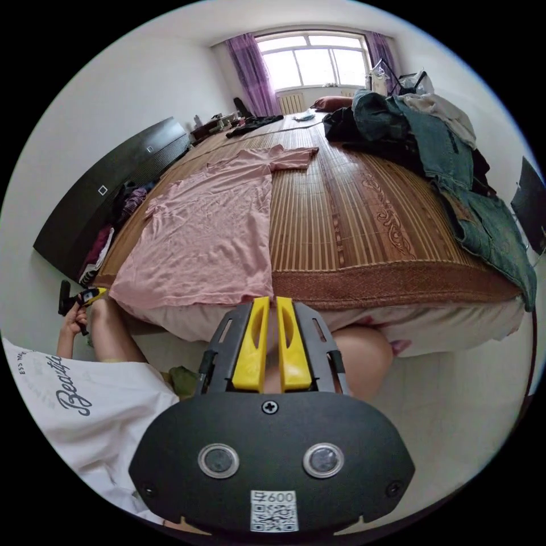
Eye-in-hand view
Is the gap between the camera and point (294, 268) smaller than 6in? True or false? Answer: False
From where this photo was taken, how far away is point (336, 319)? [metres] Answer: 0.282m
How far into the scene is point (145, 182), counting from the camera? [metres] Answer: 1.349m
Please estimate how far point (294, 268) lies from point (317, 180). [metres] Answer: 0.367m
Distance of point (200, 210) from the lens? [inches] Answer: 23.8in
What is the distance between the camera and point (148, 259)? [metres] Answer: 0.563m
